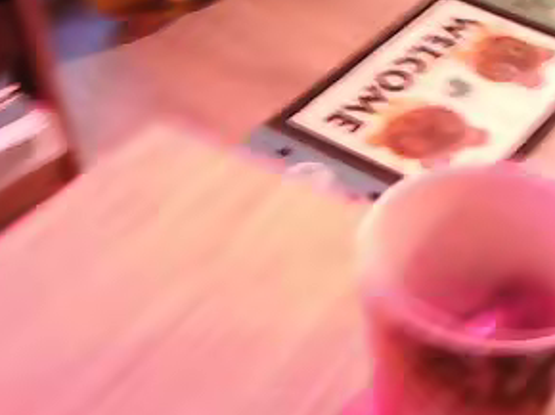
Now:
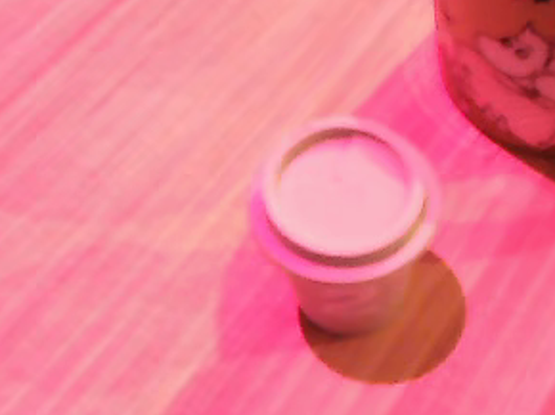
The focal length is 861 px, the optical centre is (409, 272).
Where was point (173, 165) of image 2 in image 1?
out of view
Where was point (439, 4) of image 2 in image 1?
[373, 373]
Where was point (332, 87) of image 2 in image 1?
out of view
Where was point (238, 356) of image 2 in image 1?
out of view
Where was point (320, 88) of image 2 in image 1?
out of view
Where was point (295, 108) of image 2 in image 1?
out of view
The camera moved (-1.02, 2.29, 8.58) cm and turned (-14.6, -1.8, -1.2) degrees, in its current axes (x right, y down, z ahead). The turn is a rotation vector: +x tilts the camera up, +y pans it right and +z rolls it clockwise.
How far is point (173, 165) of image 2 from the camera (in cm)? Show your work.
Same point in image 1: out of view, so can't triangulate
Depth by eye ≈ 21.4 cm
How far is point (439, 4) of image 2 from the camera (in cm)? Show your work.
Same point in image 1: (373, 373)
Lens distortion: small
Corrected for the turn = (373, 373) rotated by (14.6, 1.8, 1.2) degrees = (400, 152)
Disparity in y = 152 - 4 = 148 px
Pixels from centre = 152 - 272 = -120 px
Depth = (focal length × move down - pixels from centre × move ahead) / disparity = (861 × 2.29 - (-120) × 8.58) / 148 = (1971.69 - (-1029.6)) / 148 = 3001.29 / 148 = 20.3 cm
